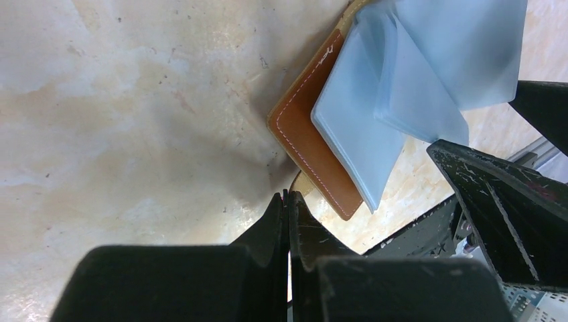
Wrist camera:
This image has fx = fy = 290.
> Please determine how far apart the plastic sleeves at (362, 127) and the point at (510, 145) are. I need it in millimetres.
Around 333 millimetres, point to point.
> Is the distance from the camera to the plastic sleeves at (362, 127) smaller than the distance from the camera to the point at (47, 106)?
No.
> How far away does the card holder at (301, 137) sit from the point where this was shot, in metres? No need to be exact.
0.13 metres or so.
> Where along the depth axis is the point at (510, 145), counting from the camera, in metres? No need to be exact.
0.37 metres from the camera.
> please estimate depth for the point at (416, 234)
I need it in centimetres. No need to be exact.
The point at (416, 234) sits about 31 centimetres away.
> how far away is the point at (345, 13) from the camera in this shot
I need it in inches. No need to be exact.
Depth: 6 inches.
